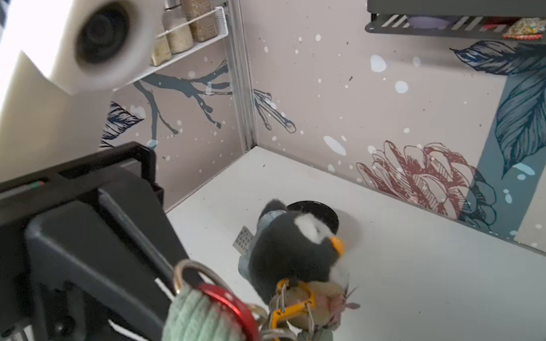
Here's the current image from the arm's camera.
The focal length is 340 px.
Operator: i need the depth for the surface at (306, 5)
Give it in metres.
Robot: Approximately 0.742 metres.
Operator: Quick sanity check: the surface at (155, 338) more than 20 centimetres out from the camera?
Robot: Nope.
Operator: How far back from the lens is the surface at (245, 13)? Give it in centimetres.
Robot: The depth is 83.8 centimetres.
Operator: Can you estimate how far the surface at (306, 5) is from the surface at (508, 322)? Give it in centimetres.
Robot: Somewhere around 62.1 centimetres.
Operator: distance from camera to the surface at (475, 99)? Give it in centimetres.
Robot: Depth: 65.3 centimetres.
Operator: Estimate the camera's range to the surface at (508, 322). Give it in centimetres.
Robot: It's 54.5 centimetres away.
